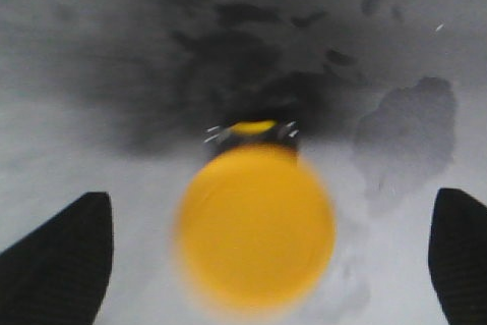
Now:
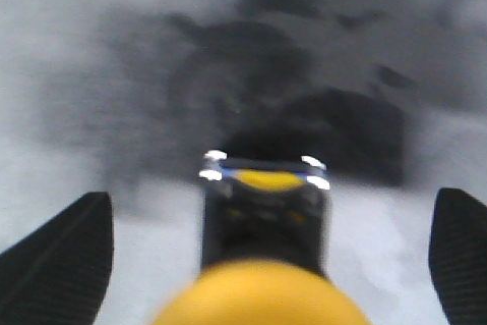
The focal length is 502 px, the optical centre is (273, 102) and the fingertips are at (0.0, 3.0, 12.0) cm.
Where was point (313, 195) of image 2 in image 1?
[286, 130]
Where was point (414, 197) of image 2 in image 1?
[368, 145]
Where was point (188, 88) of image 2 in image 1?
[191, 85]
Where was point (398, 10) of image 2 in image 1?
[334, 9]
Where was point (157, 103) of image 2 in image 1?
[169, 100]
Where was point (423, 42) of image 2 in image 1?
[355, 29]
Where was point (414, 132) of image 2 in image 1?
[360, 96]
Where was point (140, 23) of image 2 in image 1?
[152, 43]
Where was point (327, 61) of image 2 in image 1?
[289, 52]
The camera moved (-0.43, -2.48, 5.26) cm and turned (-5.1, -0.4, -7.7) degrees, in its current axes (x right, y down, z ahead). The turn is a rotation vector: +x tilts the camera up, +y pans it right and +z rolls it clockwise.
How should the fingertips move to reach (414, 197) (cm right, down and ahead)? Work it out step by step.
Same point in image 1: (368, 145)
Lens distortion: small
With the camera's turn undone = (368, 145) rotated by (5.1, 0.4, 7.7) degrees = (368, 113)
Parallax in y = 113 - 197 = -84 px
Pixels from centre = 113 - 102 = 11 px
Depth = (focal length * move down - pixels from centre * move ahead) / parallax = (502 * (-2.48) - 11 * 5.26) / (-84) = (-1244.96 - 57.86) / (-84) = -1302.82 / (-84) = 15.5 cm
Right of the camera = (x - centre x) * depth / focal length = (414 - 273) * 15.5 / 502 = 4.4 cm
Down from the camera = (y - centre y) * depth / focal length = (197 - 102) * 15.5 / 502 = 2.9 cm
Offset = (right, down, depth) - fingertips = (4.4, 2.9, 15.5) - (0.0, 3.0, 12.0) = (4.4, -0.1, 3.5) cm
Would closing now pinch that exact spot? no
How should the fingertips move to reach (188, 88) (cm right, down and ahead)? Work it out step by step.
Same point in image 1: (191, 85)
Lens distortion: small
With the camera's turn undone = (191, 85) rotated by (5.1, 0.4, 7.7) degrees = (200, 29)
Parallax in y = 29 - 88 = -59 px
Pixels from centre = 29 - 102 = -73 px
Depth = (focal length * move down - pixels from centre * move ahead) / parallax = (502 * (-2.48) - (-73) * 5.26) / (-59) = (-1244.96 - (-383.98)) / (-59) = -860.98 / (-59) = 14.6 cm
Right of the camera = (x - centre x) * depth / focal length = (188 - 273) * 14.6 / 502 = -2.5 cm
Down from the camera = (y - centre y) * depth / focal length = (88 - 102) * 14.6 / 502 = -0.4 cm
Offset = (right, down, depth) - fingertips = (-2.5, -0.4, 14.6) - (0.0, 3.0, 12.0) = (-2.5, -3.4, 2.6) cm
Would closing now pinch that exact spot? no
